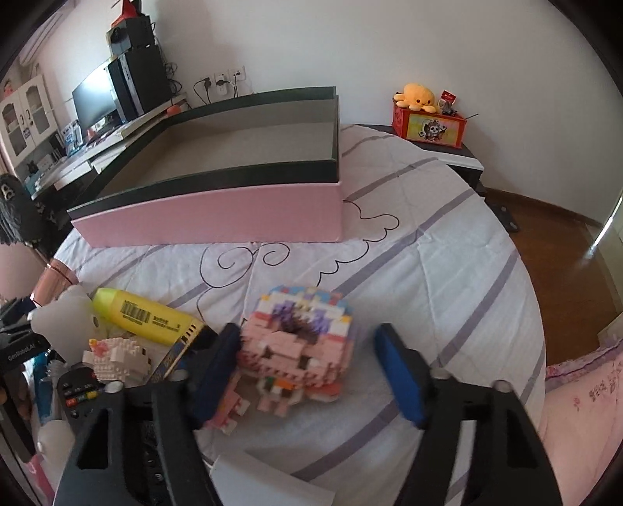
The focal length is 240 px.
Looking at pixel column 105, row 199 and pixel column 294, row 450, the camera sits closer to pixel column 294, row 450.
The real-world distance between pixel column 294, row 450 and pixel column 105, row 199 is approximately 0.223 m.
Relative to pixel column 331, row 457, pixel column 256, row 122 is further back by 0.220 m.
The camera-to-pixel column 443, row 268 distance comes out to 0.135 m.
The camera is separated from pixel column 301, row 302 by 0.111 m.
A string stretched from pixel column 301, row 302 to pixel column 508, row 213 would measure 1.716 m.
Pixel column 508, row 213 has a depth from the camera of 1.134 m.
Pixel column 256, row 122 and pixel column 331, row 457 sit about 0.379 m from each other.
